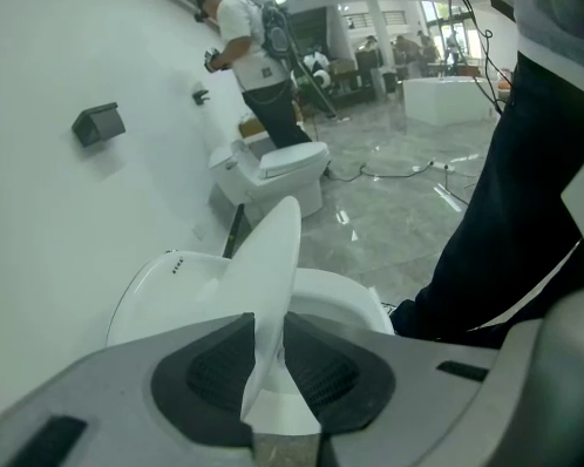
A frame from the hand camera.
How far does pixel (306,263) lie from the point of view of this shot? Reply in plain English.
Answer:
Pixel (306,263) sits about 1004 mm away.
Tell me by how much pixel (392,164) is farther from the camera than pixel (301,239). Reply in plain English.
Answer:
By about 329 mm.
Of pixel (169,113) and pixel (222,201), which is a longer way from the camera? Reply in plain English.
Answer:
That would be pixel (222,201).
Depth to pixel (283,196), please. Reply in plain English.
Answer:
About 1151 mm from the camera.
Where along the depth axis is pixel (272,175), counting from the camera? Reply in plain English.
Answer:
Around 1028 mm.
